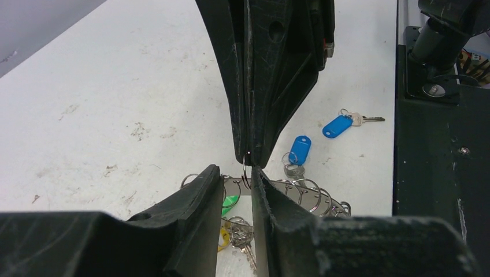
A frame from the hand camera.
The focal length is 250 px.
The blue tag near column 341, row 123: how far in front of the fingers, along the direction the hand points? No need to be exact. Tell me briefly.
=> Something like 16 centimeters.
Left/right offset of the blue tag near column 341, row 123 with respect to the end effector? No need to be exact. Tell me briefly.
=> Best guess: 14 centimeters to the right.
